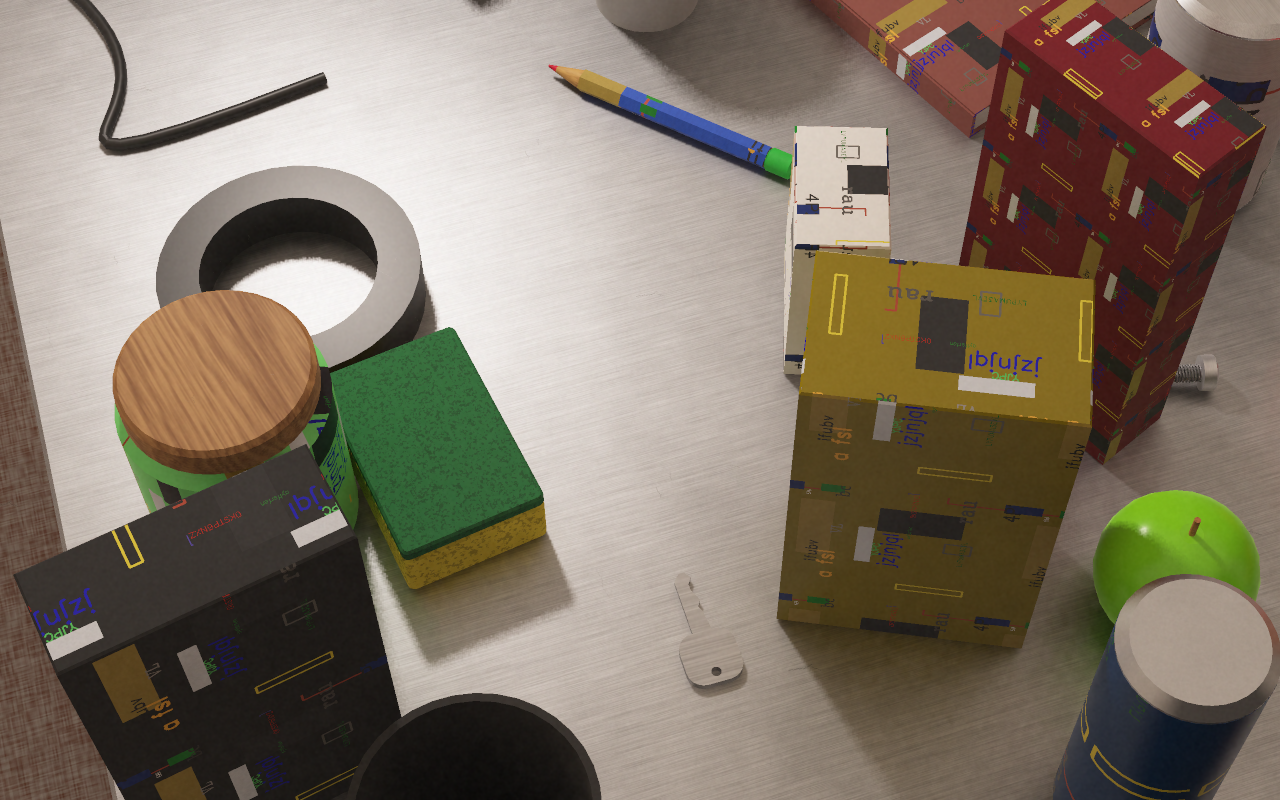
the surface at [287, 524] camera range (mm):
646
the can at [1172, 694] distance to camera (mm):
650
nearer item, the box at [934, 445] vs the sponge at [436, 458]:
box
